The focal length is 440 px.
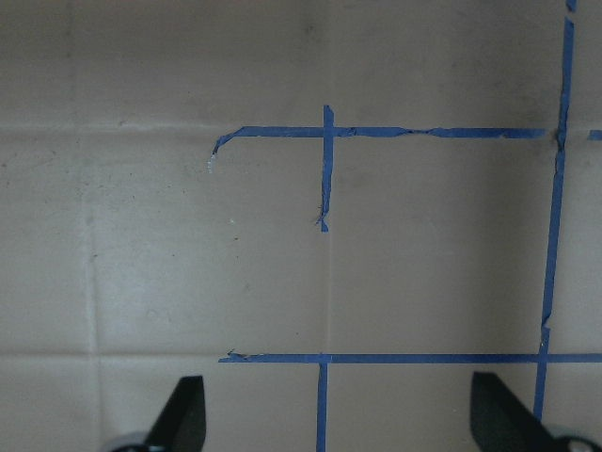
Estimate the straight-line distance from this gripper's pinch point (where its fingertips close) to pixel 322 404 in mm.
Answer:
354

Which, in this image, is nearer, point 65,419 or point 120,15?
point 120,15

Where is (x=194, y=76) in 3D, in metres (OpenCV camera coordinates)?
(-0.108, -0.148, 0.435)

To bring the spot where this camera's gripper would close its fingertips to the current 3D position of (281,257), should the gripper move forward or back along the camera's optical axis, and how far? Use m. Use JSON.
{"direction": "forward", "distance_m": 0.301}

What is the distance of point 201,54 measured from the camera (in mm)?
432

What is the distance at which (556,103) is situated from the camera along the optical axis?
442mm

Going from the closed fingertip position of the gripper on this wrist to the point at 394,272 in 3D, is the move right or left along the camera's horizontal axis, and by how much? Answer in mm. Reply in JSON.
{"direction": "right", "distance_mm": 85}

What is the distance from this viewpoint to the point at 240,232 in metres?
0.457

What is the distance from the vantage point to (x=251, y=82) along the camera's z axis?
0.436 meters

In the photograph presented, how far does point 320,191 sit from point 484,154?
6.80 inches

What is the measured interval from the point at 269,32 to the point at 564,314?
0.429 m

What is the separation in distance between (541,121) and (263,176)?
0.288 meters

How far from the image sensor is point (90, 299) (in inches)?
18.35

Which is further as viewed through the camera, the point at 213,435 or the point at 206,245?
the point at 213,435

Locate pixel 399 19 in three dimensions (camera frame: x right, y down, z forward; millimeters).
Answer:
(95, -203, 429)

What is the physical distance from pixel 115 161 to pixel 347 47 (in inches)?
10.26

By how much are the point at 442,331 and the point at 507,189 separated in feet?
0.542

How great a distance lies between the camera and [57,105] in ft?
1.437

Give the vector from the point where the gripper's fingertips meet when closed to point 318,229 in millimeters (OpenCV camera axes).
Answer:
(4, -54, 297)

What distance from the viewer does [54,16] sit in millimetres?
426

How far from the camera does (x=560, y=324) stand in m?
0.474

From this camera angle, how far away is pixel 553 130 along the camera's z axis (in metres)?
0.445

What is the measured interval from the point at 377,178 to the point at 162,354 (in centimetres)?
29.8

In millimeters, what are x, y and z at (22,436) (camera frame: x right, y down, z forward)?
(-316, 237, 487)

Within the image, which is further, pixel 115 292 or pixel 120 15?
pixel 115 292
